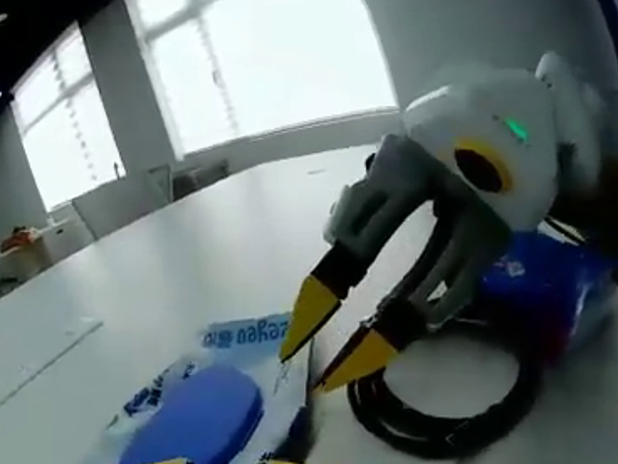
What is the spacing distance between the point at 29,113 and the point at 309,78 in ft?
11.622

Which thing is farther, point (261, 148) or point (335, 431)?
point (261, 148)

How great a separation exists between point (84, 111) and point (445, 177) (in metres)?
3.777

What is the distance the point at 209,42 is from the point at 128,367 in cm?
265.5

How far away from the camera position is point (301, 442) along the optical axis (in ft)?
0.564

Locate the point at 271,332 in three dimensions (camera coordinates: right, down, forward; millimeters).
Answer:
(-27, 73, 252)

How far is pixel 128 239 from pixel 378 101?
71.01 inches

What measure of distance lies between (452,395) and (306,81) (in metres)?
2.339

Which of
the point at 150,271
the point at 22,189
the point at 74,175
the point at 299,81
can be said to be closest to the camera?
the point at 150,271

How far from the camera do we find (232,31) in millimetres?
2261

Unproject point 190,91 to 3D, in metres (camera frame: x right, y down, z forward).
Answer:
(-0.864, -1.135, 2.544)

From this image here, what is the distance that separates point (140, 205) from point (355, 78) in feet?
5.001

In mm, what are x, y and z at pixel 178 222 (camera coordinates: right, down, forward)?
(-332, -29, 876)

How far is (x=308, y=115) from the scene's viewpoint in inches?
91.75

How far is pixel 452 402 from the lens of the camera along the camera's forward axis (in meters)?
0.177

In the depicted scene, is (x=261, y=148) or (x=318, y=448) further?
(x=261, y=148)

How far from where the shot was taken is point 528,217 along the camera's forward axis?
127 millimetres

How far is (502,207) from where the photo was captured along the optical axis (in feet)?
0.440

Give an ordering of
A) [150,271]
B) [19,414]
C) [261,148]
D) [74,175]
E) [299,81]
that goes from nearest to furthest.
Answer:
1. [19,414]
2. [150,271]
3. [299,81]
4. [261,148]
5. [74,175]

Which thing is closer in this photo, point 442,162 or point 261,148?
point 442,162

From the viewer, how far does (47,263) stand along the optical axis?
2525mm

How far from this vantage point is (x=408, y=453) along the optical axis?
0.497ft

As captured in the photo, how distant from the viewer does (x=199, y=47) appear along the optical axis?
238.4cm
